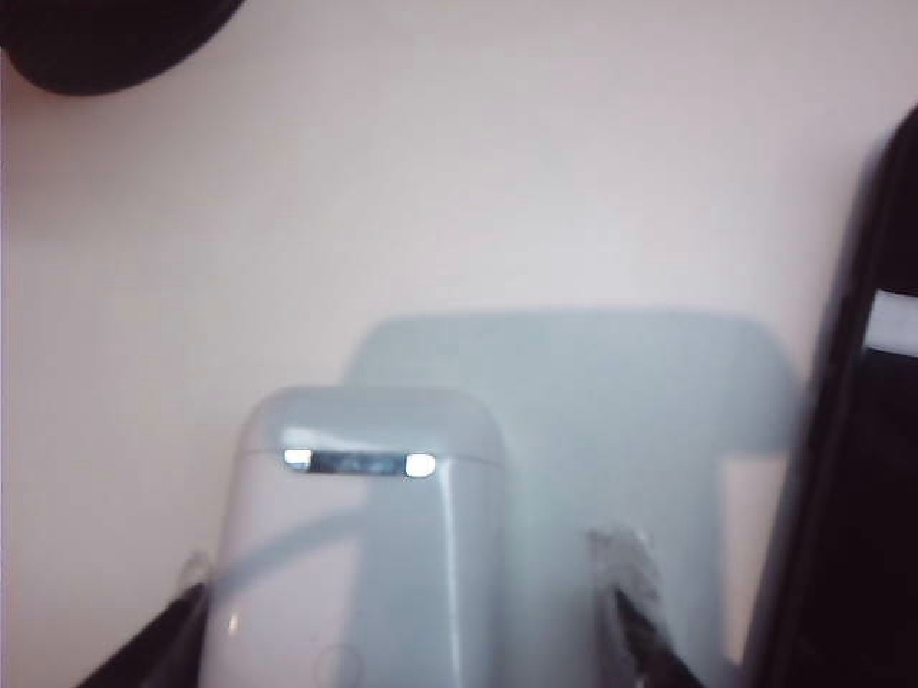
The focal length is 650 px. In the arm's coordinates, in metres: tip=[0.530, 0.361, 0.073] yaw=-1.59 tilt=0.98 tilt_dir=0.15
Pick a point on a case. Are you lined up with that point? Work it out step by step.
Case: pixel (366, 551)
Where the gripper would land if lowered vertically: (406, 595)
Offset right in the picture ≈ -0.004 m
Offset up in the picture ≈ 0.006 m
Picture right, in the arm's axes = (cos(yaw), sin(yaw)) = (cos(-1.59), sin(-1.59)) = (-0.019, -1.000)
Picture up, in the arm's axes = (-sin(yaw), cos(yaw)) = (1.000, -0.019)
Move = offset right · picture right + offset up · picture up = -0.004 · (-0.019, -1.000) + 0.006 · (1.000, -0.019) = (0.006, 0.004) m
New position = tip + move = (0.530, 0.361) + (0.006, 0.004) = (0.536, 0.365) m
Distance to move = √(0.006² + 0.004²) = 0.007 m
Lined up (within 0.02 m)? 0.007 < 0.02, so yes
